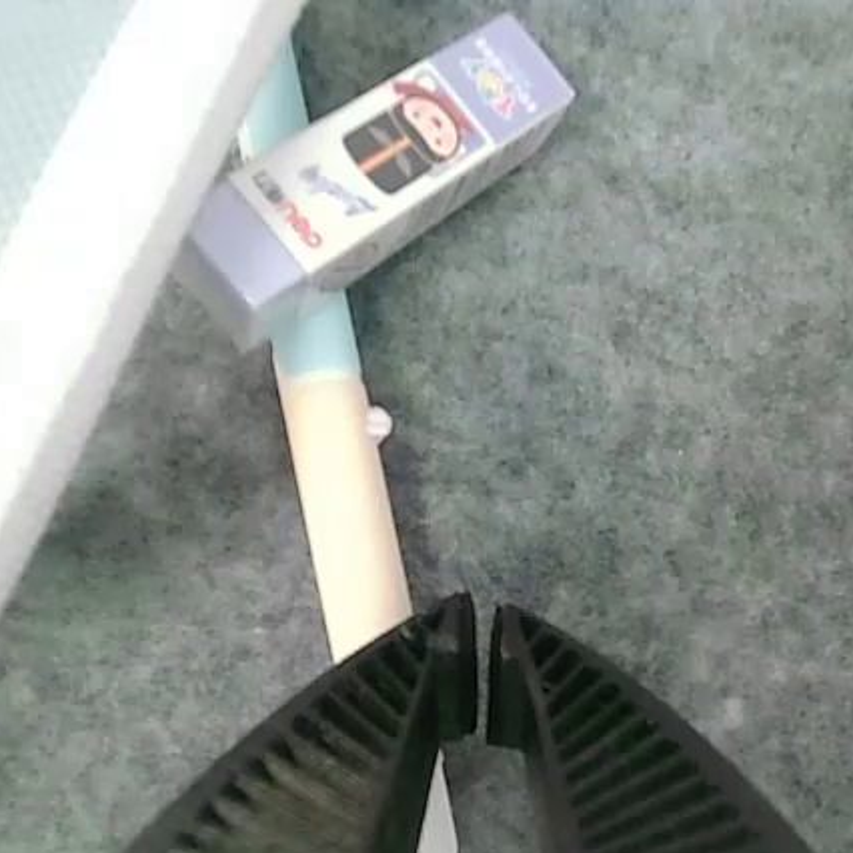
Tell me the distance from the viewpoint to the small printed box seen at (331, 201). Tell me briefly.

Around 0.119 m.

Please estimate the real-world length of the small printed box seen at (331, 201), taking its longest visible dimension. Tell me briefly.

0.061 m or so.

